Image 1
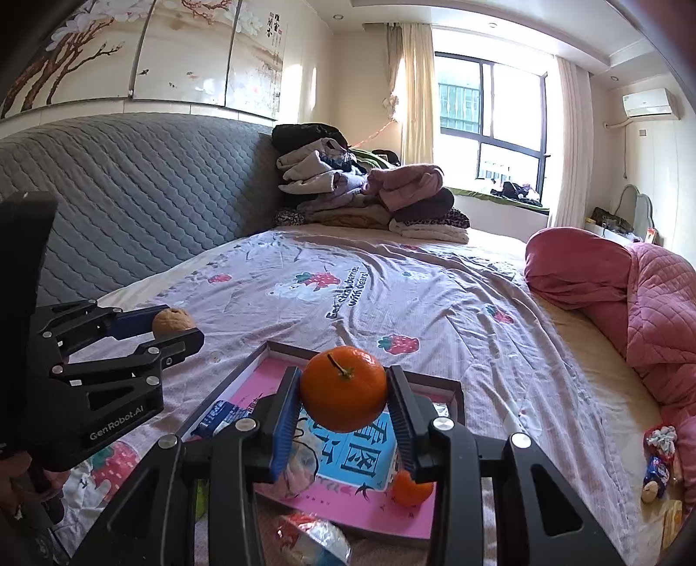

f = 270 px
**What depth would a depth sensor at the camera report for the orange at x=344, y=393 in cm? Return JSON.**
{"result_cm": 9.9}

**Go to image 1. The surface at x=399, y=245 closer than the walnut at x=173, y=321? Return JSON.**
{"result": false}

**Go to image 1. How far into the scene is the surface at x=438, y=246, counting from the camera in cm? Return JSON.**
{"result_cm": 103.5}

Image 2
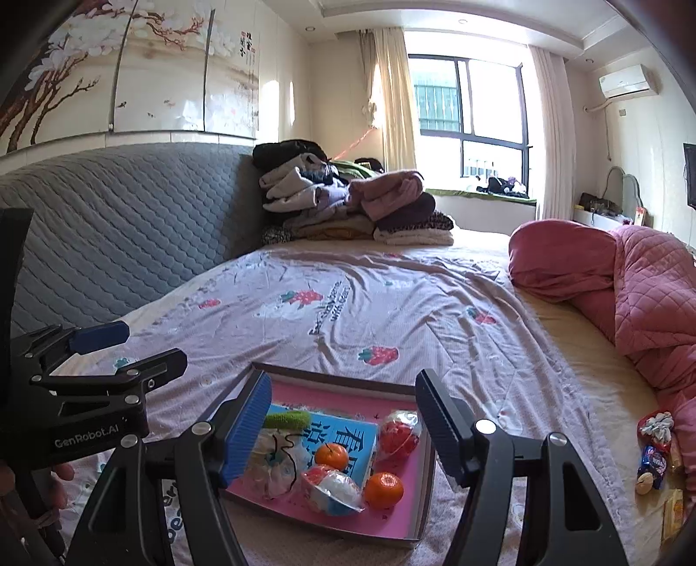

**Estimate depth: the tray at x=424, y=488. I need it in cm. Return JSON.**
{"result_cm": 22.9}

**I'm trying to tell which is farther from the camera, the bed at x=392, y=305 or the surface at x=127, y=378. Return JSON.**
{"result": "bed at x=392, y=305"}

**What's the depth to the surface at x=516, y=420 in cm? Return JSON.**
{"result_cm": 30.2}

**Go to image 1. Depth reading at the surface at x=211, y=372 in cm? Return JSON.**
{"result_cm": 36.6}

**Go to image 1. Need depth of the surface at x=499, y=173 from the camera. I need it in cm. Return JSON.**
{"result_cm": 266.2}

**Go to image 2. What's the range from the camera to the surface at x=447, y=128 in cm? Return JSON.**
{"result_cm": 264.5}

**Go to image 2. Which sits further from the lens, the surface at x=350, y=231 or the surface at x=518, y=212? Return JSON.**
{"result": "surface at x=518, y=212"}

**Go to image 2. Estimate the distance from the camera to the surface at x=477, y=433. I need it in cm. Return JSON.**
{"result_cm": 7.2}

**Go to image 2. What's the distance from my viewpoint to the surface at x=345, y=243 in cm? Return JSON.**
{"result_cm": 124.1}

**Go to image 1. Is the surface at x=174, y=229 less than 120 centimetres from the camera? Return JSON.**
{"result": true}

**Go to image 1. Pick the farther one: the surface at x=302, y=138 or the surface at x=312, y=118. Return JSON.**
{"result": "surface at x=312, y=118"}

